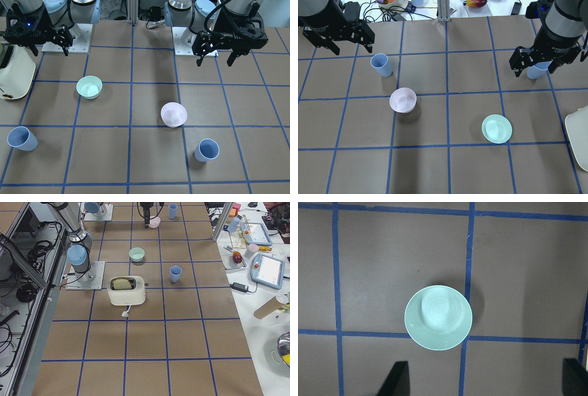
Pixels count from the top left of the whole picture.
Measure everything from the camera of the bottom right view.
If I wanted my jaws lined up with the mint-green bowl located at (x=437, y=317), how far would I slide sideways?
Answer:
left by 2.6 inches
What's the approach-axis offset to the mint-green bowl located at (x=437, y=317) from the fingertips?
Answer:
12.8 inches
